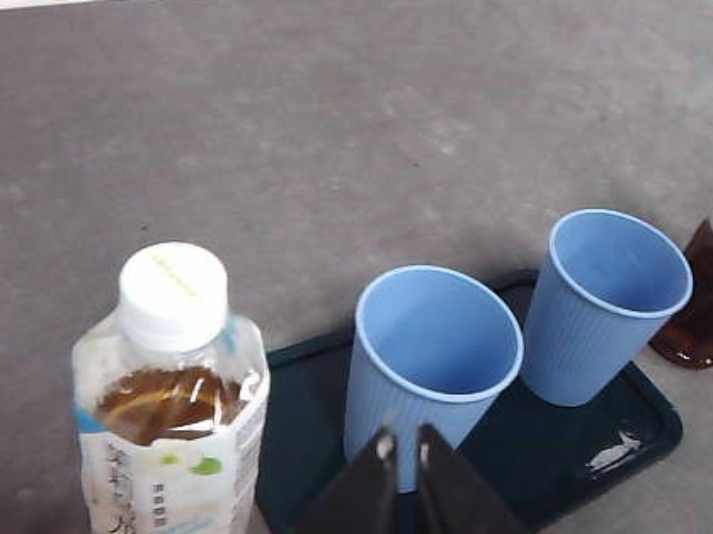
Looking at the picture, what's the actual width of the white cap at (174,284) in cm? roughly 3.0 centimetres
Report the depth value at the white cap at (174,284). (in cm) Depth: 22.9 centimetres.
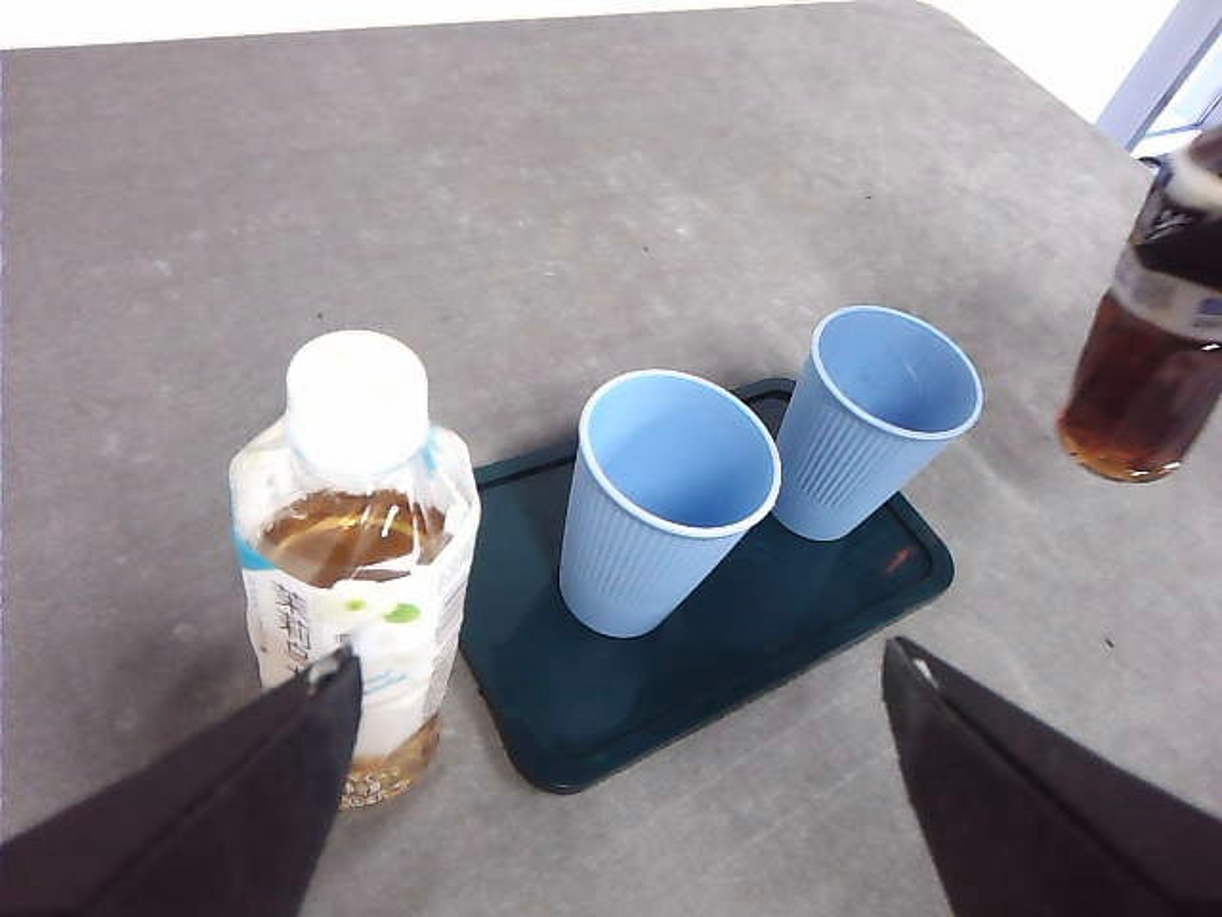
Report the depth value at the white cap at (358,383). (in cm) Depth: 19.7 centimetres.
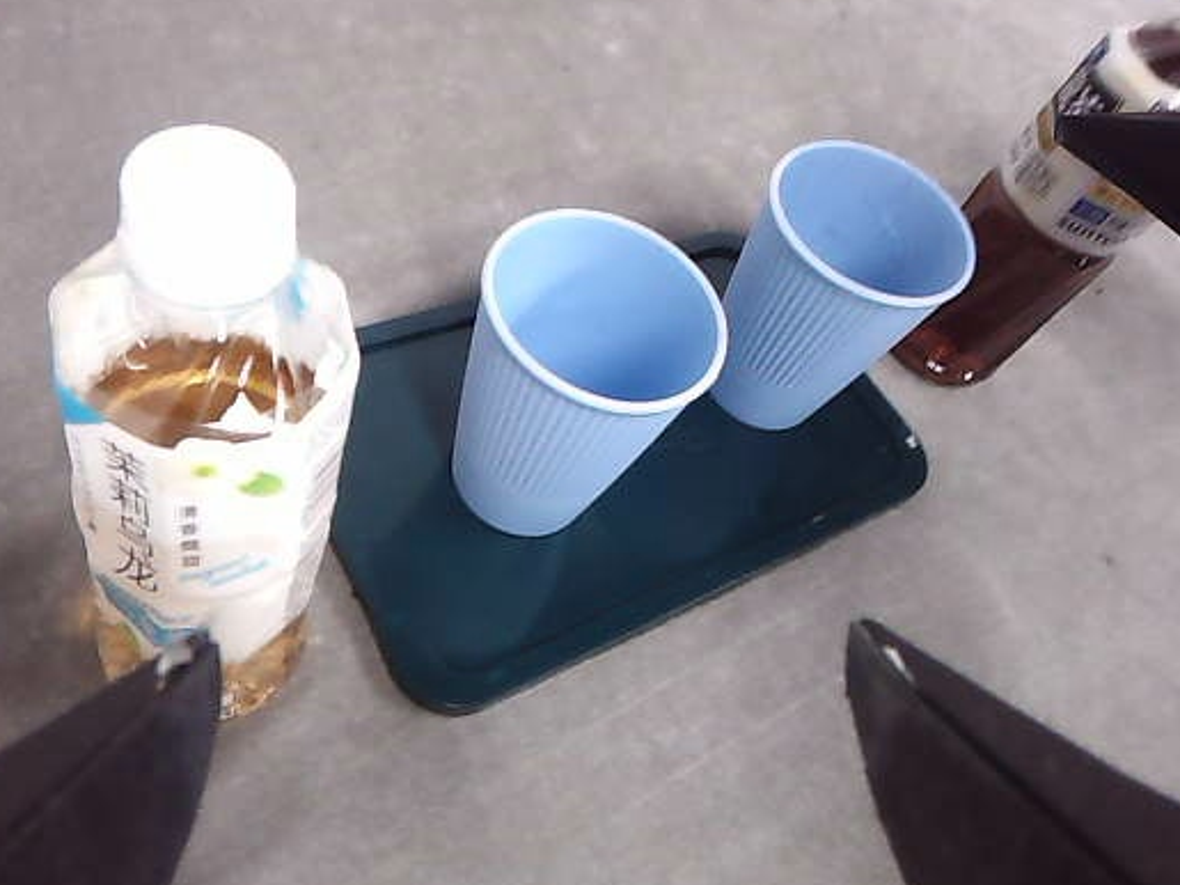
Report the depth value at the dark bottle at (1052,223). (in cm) Depth: 43.9 centimetres.
